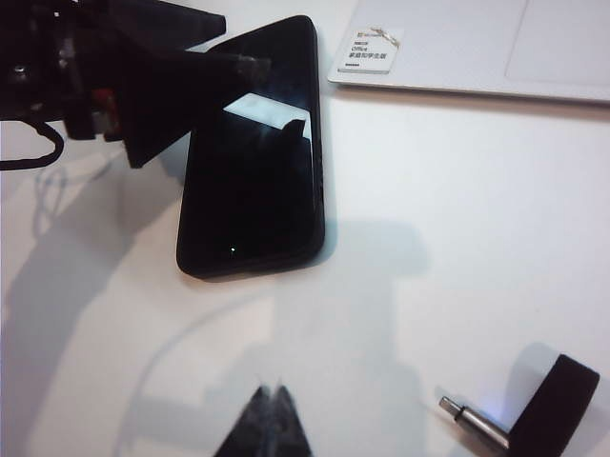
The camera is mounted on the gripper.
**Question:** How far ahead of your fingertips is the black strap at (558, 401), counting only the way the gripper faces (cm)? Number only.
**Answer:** 3.0

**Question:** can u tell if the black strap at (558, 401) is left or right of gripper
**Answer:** right

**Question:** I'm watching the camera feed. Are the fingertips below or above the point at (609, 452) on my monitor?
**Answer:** Above.

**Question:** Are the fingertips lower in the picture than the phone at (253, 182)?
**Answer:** Yes.

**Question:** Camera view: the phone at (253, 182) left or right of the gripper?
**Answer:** left

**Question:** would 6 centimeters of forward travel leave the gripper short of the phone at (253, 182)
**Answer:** Yes.

